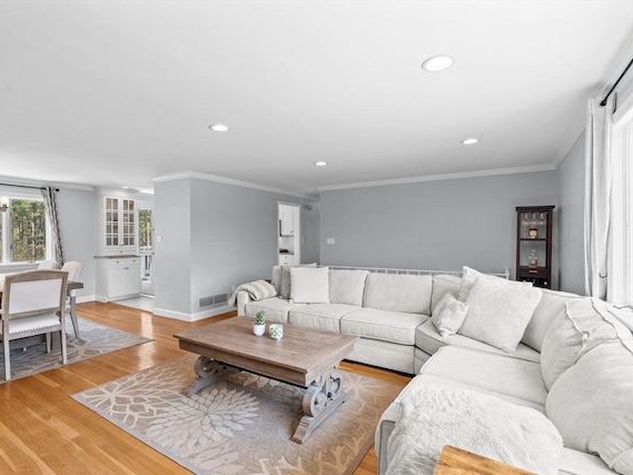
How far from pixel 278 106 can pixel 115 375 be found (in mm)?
2879

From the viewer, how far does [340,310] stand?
3595mm

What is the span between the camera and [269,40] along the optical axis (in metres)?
1.66

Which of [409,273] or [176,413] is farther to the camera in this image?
[409,273]

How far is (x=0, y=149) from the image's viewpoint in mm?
3570

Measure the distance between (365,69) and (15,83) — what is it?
228cm

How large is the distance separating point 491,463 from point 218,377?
247cm

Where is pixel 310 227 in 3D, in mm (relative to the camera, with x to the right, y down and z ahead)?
(-157, -257, 8273)

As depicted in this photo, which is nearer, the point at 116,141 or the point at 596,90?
the point at 596,90

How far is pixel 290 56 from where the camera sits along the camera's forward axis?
1.81 m

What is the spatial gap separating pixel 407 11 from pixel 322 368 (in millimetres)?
2061

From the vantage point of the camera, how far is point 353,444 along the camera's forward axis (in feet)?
6.66

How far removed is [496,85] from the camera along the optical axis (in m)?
2.23

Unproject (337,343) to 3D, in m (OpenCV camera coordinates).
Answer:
(0.16, 0.82, 2.49)

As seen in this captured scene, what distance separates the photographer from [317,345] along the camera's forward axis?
7.98 ft

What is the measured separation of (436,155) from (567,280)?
6.85 feet

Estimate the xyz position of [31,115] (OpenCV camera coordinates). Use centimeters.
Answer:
(-236, -101, 257)

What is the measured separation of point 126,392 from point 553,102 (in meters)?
4.17

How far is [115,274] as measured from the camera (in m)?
6.41

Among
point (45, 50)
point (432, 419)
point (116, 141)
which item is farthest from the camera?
point (116, 141)

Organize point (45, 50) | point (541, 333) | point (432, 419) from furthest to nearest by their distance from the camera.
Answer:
point (541, 333)
point (45, 50)
point (432, 419)

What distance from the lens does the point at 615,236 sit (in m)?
2.29

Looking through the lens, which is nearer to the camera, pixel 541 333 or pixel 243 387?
pixel 541 333
